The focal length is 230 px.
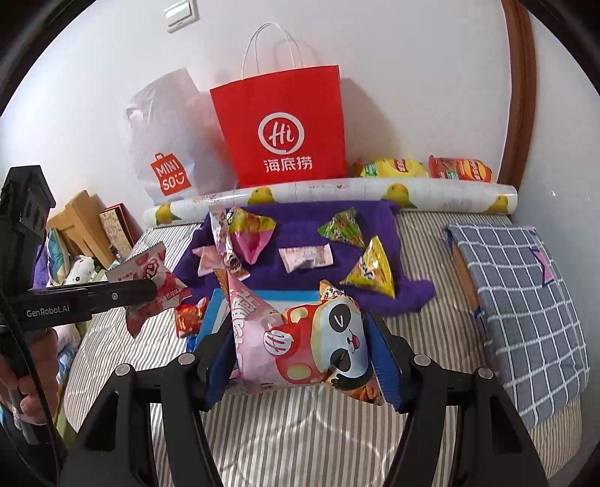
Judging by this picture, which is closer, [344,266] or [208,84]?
[344,266]

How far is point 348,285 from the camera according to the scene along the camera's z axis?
0.981 ft

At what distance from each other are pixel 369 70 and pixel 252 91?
10.07 inches

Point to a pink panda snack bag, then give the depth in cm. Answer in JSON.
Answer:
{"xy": [308, 341], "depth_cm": 9.1}

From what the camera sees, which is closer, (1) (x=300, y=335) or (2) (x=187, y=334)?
(1) (x=300, y=335)

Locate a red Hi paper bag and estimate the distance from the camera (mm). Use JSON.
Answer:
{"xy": [284, 127], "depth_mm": 362}

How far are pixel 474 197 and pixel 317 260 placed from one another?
0.338 metres

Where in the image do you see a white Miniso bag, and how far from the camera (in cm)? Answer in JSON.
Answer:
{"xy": [164, 149], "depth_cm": 37.1}

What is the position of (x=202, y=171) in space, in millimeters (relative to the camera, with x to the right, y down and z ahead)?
(-212, -174, 423)

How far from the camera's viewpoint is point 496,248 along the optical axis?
280 millimetres

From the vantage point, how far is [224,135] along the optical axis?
0.380 meters

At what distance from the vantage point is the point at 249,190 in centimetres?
41.8

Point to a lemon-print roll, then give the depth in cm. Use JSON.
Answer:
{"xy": [337, 191], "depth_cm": 39.5}

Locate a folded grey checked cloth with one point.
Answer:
(521, 295)

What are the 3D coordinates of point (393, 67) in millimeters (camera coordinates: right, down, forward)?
(188, -397, 343)

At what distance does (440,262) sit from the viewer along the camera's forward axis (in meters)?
0.324

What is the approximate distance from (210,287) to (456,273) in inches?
15.28

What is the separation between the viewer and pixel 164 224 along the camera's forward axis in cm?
47.7

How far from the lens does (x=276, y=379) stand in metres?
0.086

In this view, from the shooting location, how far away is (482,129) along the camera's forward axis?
387 mm

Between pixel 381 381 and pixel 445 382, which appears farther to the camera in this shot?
pixel 381 381

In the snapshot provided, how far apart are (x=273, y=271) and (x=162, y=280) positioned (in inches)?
7.71
